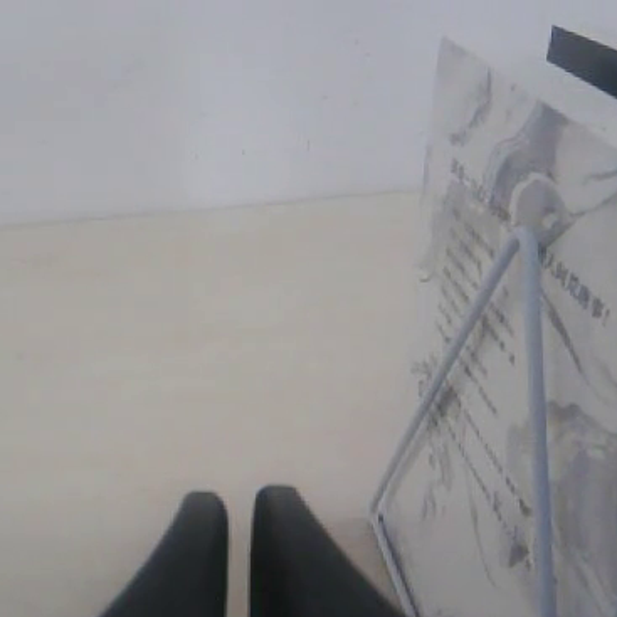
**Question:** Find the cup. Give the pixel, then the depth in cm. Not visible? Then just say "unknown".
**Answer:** unknown

